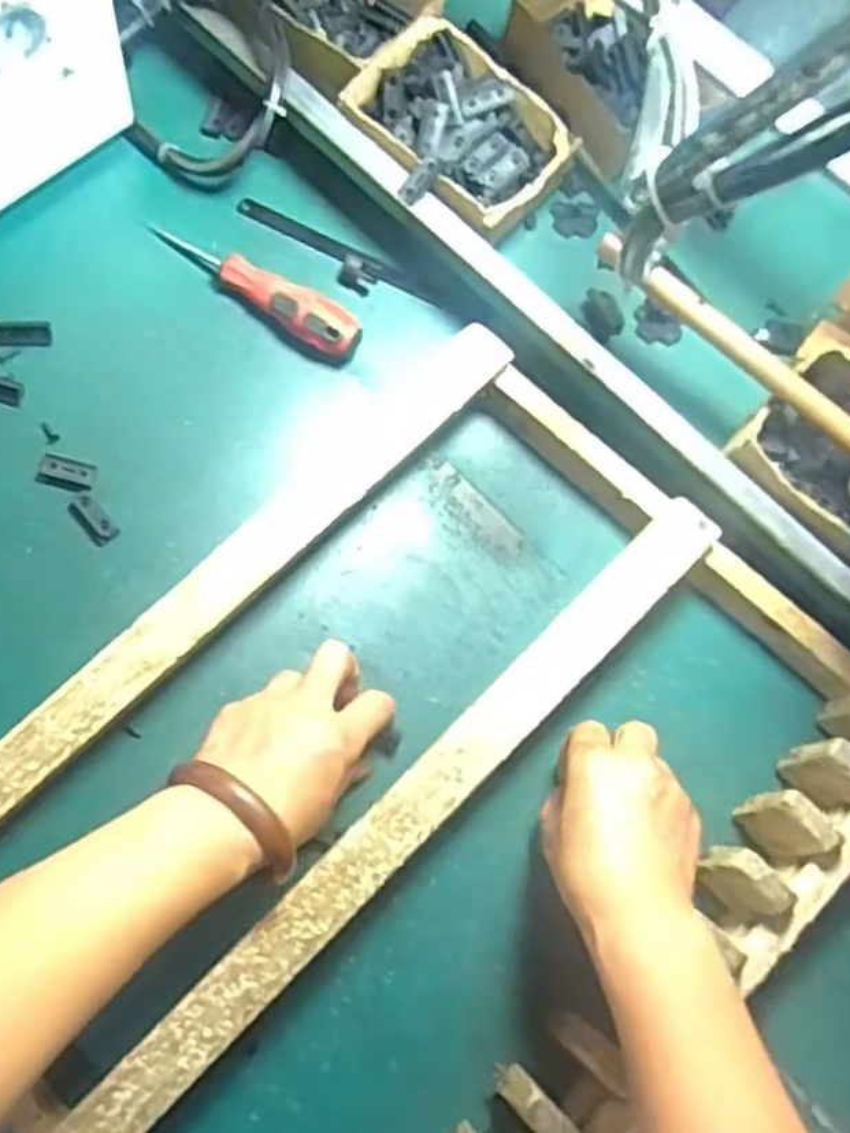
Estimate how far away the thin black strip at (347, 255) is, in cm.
64.4
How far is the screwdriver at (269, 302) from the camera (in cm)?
62.9
